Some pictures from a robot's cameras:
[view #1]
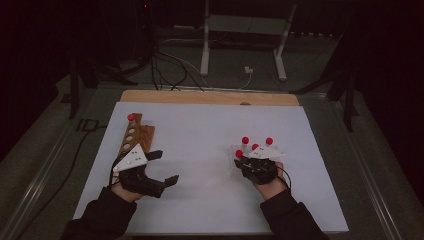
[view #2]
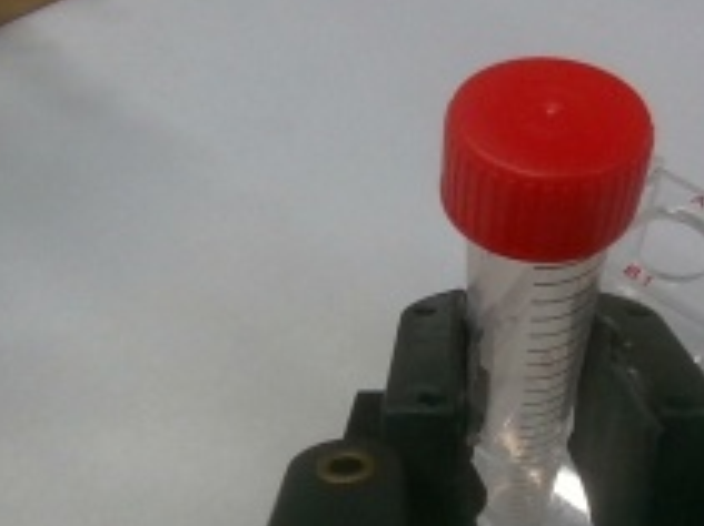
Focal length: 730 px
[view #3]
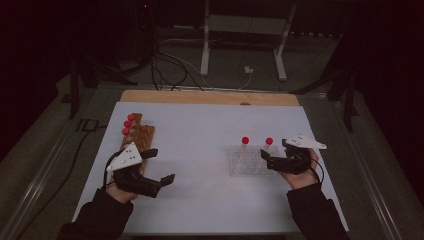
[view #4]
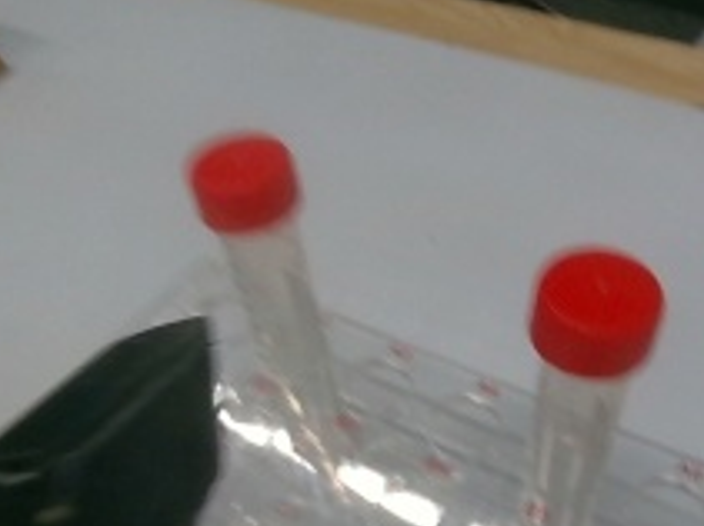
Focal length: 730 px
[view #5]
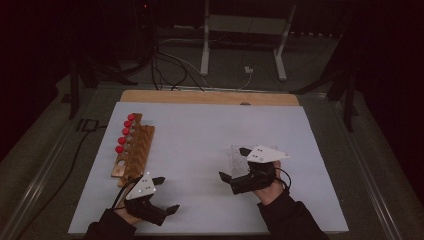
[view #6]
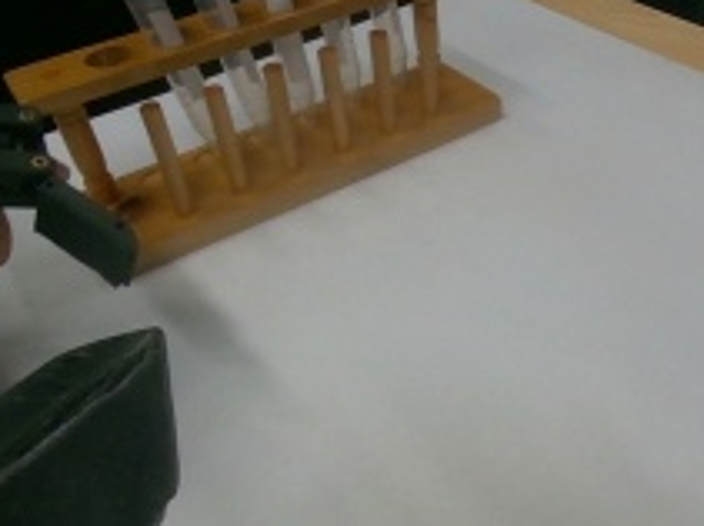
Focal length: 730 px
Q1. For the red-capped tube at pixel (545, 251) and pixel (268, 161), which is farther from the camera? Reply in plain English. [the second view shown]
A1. For the red-capped tube at pixel (545, 251) versus pixel (268, 161), the deeper object is pixel (268, 161).

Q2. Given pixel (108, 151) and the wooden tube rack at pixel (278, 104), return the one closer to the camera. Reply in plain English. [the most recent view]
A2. Depth-wise, of pixel (108, 151) and the wooden tube rack at pixel (278, 104), the nearer is the wooden tube rack at pixel (278, 104).

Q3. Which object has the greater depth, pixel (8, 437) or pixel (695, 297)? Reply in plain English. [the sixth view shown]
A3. Between pixel (8, 437) and pixel (695, 297), the more distant from the lens is pixel (695, 297).

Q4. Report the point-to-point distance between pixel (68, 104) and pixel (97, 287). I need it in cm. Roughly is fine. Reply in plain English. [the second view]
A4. Straight-line distance, pixel (68, 104) to pixel (97, 287): 10 cm.

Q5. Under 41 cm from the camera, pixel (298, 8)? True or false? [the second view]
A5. true

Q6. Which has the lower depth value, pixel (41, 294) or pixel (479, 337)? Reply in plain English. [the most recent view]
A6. Of pixel (41, 294) and pixel (479, 337), the one in front from the camera's view is pixel (479, 337).

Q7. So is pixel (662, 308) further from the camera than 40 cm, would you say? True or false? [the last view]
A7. false

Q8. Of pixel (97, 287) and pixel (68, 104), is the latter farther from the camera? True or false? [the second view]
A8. true

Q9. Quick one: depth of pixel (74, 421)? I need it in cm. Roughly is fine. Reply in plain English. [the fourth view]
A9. From where the picture was taken, pixel (74, 421) is about 7 cm away.

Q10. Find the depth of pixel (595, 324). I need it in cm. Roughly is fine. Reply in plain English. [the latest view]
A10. The distance between the lens and pixel (595, 324) is 30 cm.

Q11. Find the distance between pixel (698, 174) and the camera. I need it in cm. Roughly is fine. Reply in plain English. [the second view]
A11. The image puts pixel (698, 174) at a depth of 23 cm.

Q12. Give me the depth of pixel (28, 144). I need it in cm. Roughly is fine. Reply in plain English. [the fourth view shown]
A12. Along the camera's viewing axis, pixel (28, 144) is 40 cm out.

